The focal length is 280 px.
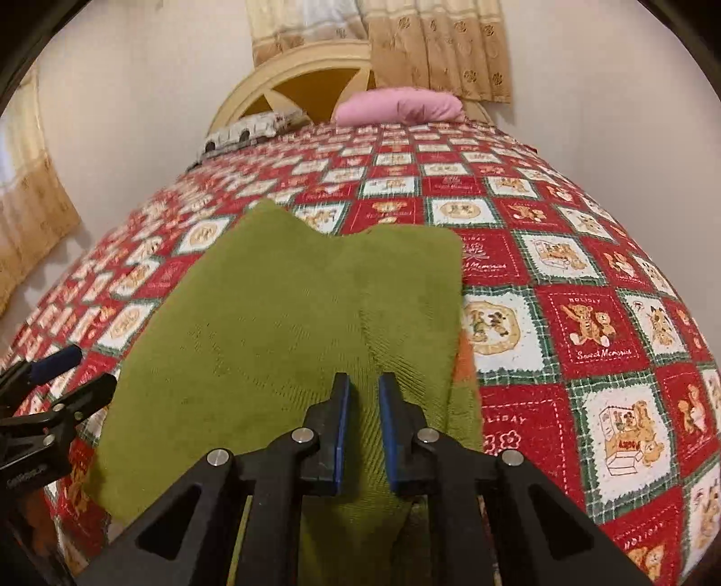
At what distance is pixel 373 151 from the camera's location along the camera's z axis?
58.9 cm

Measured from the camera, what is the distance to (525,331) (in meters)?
0.169

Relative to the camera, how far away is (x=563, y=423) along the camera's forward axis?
11.5 centimetres

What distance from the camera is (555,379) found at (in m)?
0.137

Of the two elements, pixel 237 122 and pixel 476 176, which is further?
pixel 237 122

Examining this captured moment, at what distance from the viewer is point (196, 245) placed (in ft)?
1.162

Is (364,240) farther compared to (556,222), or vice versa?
(556,222)

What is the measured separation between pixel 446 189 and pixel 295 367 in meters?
0.340

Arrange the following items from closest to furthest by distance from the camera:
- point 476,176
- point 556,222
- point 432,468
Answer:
point 432,468 → point 556,222 → point 476,176

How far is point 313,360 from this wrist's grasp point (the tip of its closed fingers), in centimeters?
2.8

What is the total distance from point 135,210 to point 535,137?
218.6cm

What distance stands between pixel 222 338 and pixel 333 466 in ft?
0.353

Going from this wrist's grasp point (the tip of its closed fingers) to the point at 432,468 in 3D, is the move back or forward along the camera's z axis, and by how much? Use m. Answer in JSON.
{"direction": "back", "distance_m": 0.063}

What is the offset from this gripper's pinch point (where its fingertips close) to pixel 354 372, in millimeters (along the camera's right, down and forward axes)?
(-5, -8, -2)

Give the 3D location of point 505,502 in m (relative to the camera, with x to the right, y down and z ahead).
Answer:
(0.036, 0.049, 0.051)

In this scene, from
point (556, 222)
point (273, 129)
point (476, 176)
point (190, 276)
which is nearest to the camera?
point (190, 276)

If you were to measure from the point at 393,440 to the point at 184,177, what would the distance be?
149.4 cm

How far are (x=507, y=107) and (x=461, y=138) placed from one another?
1048 millimetres

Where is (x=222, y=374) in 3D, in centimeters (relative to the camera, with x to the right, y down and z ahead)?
(-7.4, 3.4, 13.0)

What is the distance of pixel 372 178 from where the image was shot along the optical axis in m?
0.431

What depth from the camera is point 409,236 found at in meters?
0.190

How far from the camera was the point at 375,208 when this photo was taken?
1.120 ft

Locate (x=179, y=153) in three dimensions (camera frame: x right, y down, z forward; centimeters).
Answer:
(-139.9, -119.8, 151.2)

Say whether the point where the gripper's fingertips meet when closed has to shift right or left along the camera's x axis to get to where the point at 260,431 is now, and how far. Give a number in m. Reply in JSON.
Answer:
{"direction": "left", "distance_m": 0.048}

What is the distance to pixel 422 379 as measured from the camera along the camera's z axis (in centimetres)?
12.3

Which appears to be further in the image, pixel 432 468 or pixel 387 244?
pixel 387 244

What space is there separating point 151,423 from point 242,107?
6.312ft
